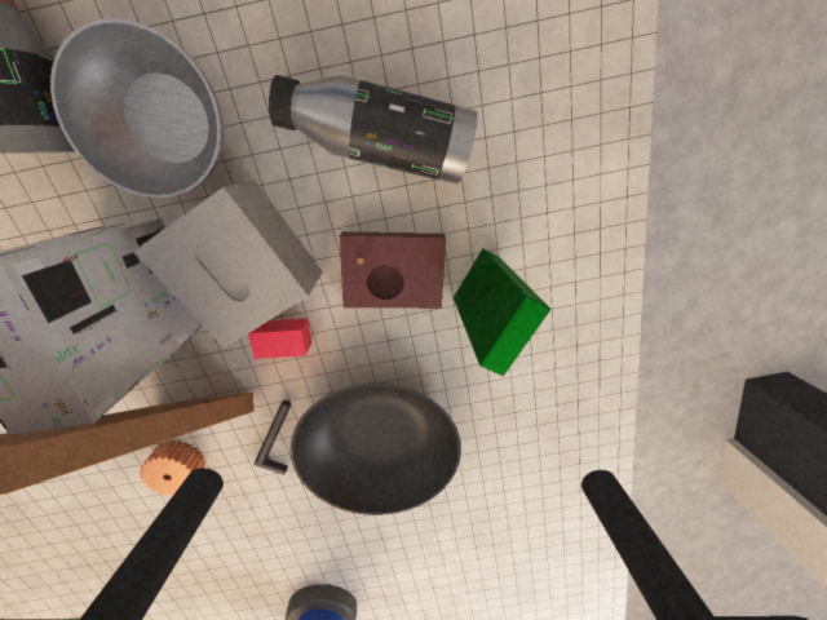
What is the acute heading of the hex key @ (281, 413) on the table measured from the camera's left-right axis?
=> Approximately 63°.
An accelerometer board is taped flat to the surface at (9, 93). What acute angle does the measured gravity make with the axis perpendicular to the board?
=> Approximately 32°.
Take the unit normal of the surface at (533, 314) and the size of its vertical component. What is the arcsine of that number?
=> Approximately 90°.
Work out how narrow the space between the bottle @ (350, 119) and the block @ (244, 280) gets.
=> Approximately 45 mm.
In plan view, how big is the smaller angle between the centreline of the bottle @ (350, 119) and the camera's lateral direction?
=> Approximately 13°.
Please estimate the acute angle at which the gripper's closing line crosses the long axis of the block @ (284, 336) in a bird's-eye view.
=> Approximately 4°.
